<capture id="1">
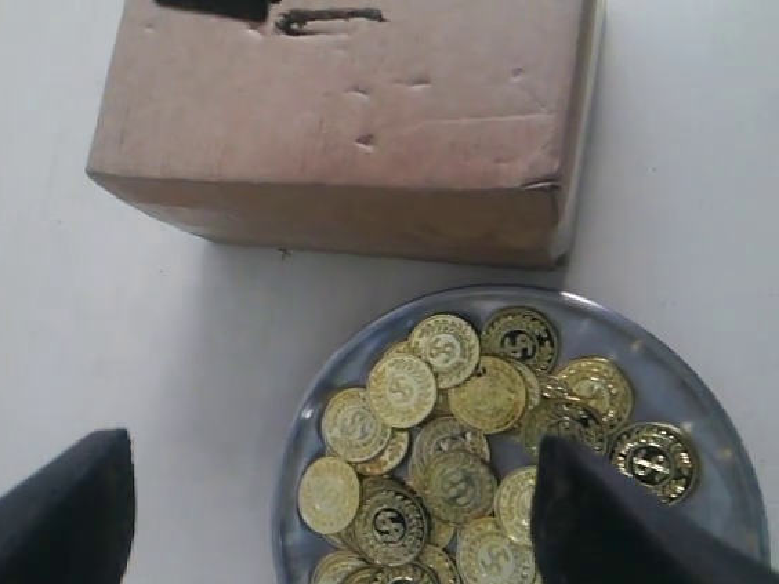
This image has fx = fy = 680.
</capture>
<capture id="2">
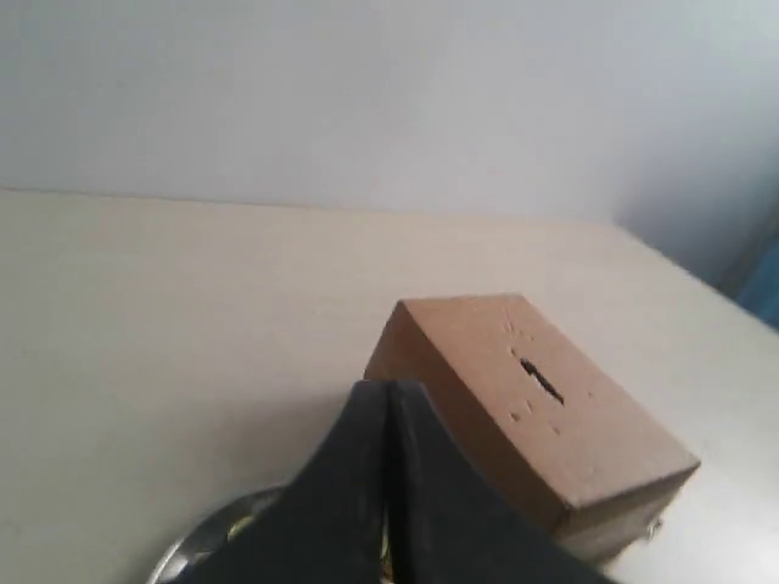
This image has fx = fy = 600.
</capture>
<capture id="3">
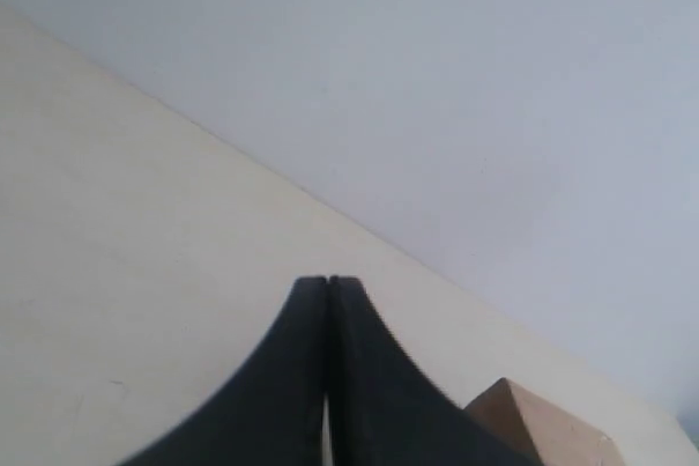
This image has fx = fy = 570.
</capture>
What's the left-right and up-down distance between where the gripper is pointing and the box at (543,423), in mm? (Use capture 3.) 151 millimetres to the right, then 241 millimetres down.
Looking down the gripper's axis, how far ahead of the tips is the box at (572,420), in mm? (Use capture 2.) ~226 millimetres.
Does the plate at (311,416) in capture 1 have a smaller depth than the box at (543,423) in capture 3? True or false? True.
